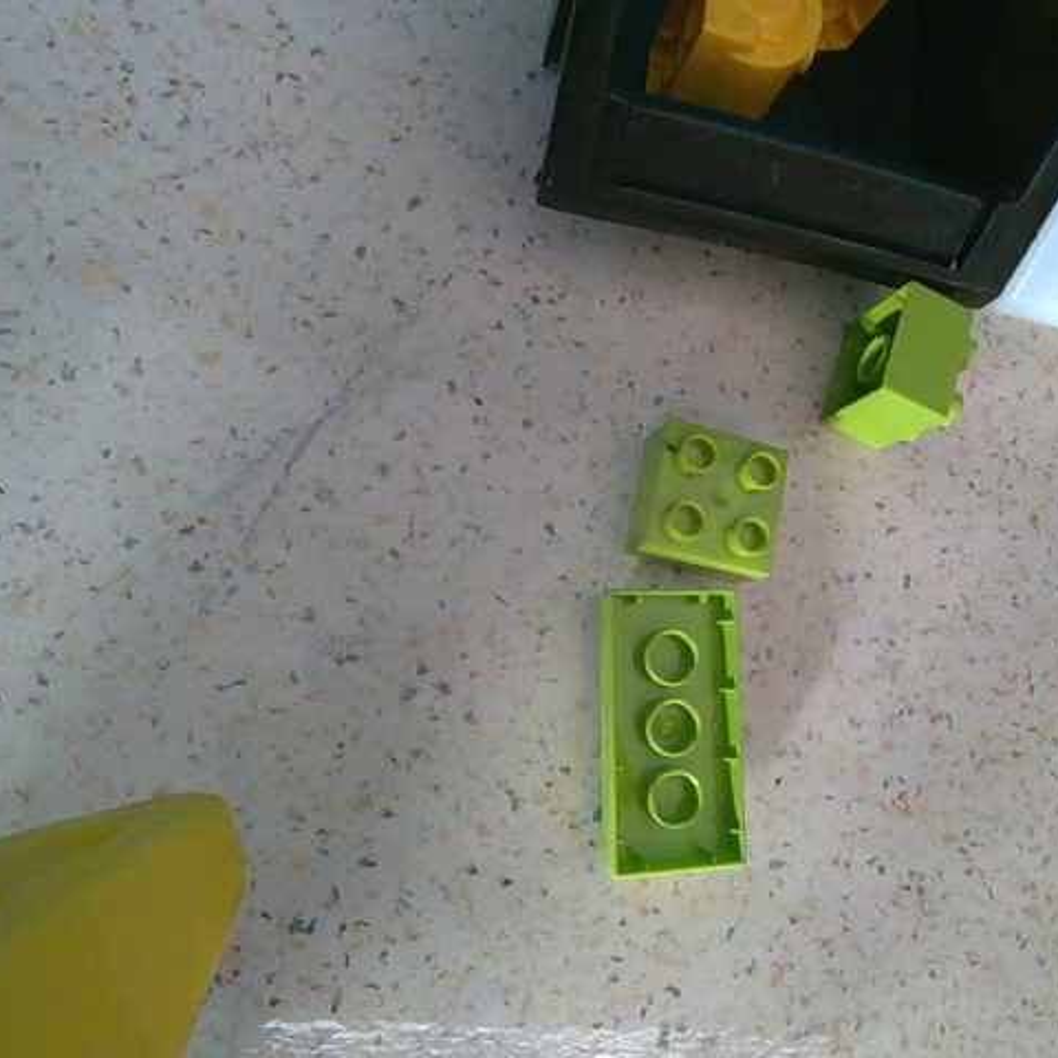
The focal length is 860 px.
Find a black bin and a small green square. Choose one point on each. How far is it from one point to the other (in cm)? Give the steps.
Black bin: pixel (823, 195), depth ≈ 19.7 cm
Small green square: pixel (710, 499), depth ≈ 20.1 cm
Gap in the image plane ≈ 7.5 cm
Depth gap = 20.1 - 19.7 = 0.4 cm
Distance = √(gap in the image plane² + depth gap²) = √(7.5² + 0.4²) = 7.5 cm
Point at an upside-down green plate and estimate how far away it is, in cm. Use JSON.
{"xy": [673, 737], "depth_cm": 19.9}
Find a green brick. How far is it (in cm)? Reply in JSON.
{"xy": [902, 364], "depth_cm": 20.7}
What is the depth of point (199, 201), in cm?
19.6
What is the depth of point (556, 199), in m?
0.192
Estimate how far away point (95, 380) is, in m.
0.185
